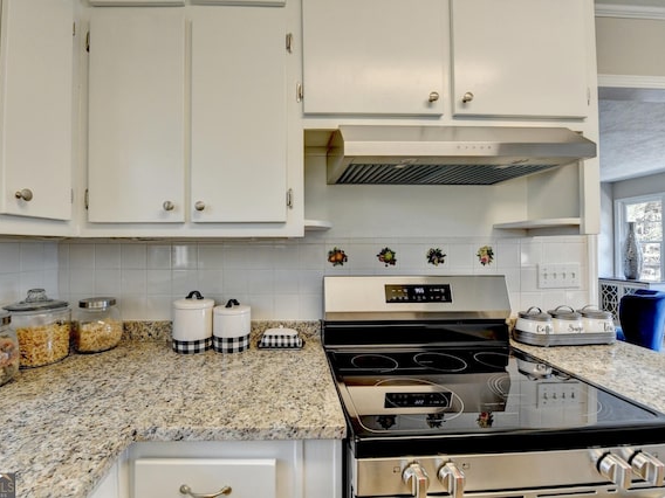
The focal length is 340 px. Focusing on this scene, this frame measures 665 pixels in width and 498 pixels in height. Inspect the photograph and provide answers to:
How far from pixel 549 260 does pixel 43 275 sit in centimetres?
220

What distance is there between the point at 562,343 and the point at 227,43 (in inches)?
66.9

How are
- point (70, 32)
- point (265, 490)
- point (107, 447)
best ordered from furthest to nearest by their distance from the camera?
point (70, 32)
point (265, 490)
point (107, 447)

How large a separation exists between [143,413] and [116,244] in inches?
35.1

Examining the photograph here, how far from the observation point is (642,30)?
1644 mm

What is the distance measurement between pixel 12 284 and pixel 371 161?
135 cm

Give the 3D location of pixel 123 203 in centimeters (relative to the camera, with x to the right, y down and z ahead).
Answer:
(-70, -15, 111)

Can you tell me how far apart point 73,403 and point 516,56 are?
5.74ft

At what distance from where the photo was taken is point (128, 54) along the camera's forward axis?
1113 mm

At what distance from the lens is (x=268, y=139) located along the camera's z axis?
45.5 inches

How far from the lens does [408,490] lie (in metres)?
0.74

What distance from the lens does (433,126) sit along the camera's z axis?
121 centimetres

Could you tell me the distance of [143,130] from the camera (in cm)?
111

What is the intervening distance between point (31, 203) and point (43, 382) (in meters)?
0.52

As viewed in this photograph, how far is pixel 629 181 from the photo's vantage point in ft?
19.6

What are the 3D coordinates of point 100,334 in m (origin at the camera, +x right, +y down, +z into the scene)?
(-0.88, 0.32, 1.24)

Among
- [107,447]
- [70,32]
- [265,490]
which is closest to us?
[107,447]

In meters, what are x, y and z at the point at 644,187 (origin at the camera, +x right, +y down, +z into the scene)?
(4.94, -0.98, 5.69)

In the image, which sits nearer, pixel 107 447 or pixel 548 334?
pixel 107 447

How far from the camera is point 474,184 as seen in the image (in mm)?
1564

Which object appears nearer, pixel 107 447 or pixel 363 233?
pixel 107 447

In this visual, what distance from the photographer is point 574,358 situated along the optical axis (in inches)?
50.9

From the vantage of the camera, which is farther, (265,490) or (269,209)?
(269,209)
